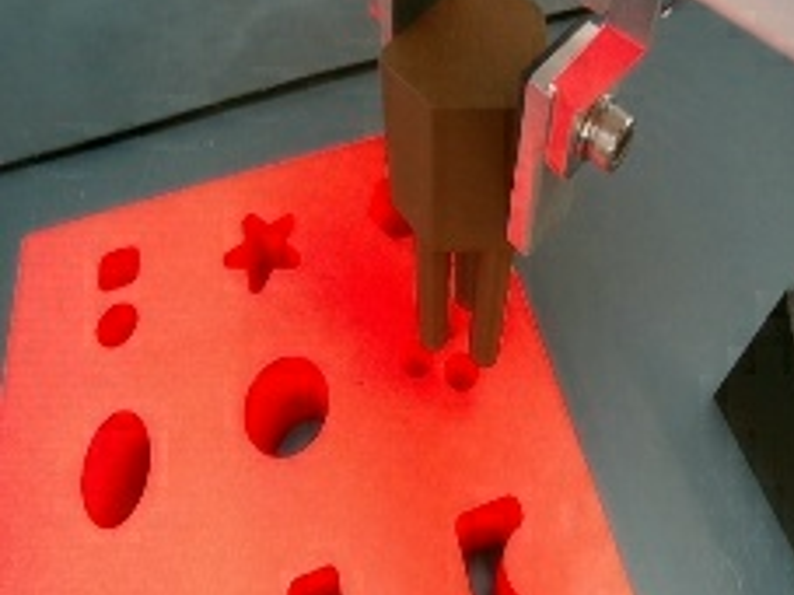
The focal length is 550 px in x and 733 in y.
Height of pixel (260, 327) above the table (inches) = 2.0
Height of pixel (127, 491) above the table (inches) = 0.8
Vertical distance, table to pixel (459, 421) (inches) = 2.0
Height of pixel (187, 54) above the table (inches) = 1.1
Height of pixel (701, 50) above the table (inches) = 0.0
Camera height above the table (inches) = 10.4
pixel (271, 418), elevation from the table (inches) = 1.0
